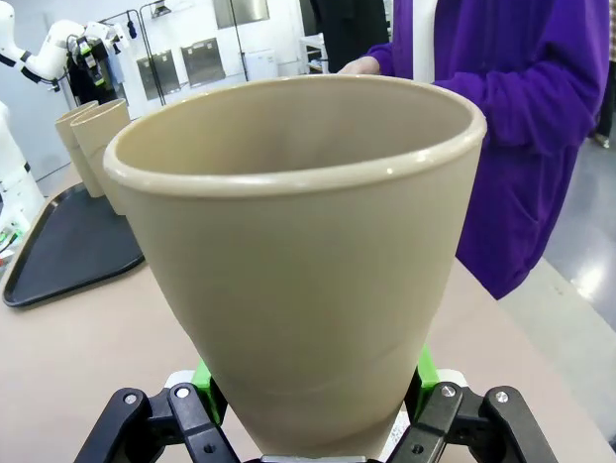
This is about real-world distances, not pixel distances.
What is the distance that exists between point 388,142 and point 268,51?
4.327 metres

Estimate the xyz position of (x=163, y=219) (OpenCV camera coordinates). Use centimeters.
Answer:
(-2.5, -0.2, 5.8)

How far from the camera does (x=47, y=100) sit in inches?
122.92

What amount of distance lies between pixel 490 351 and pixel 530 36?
0.428 m

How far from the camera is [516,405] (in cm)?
8.0

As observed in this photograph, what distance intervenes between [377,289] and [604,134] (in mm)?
3540

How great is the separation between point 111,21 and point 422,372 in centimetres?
435.5

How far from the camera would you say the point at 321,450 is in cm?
10.7

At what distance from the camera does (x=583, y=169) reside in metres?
2.103

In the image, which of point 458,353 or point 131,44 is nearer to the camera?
point 458,353

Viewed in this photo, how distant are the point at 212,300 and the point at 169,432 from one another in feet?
0.204

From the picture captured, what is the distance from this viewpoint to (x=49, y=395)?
25.2cm

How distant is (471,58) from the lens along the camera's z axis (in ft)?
1.457

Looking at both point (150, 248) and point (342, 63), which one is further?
point (342, 63)

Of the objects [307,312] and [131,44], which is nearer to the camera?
[307,312]

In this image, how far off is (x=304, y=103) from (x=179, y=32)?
4214 mm

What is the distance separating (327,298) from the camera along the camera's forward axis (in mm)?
63

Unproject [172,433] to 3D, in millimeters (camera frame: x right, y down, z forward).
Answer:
(-42, 62, 94)

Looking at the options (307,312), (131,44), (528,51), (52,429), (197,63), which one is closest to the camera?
(307,312)

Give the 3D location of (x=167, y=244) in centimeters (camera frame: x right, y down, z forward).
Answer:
(-2.5, 0.2, 6.1)

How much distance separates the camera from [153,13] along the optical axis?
10.423ft

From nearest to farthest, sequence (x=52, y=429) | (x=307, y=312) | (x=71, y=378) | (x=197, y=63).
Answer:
(x=307, y=312), (x=52, y=429), (x=71, y=378), (x=197, y=63)

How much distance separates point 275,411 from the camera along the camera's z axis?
91 millimetres
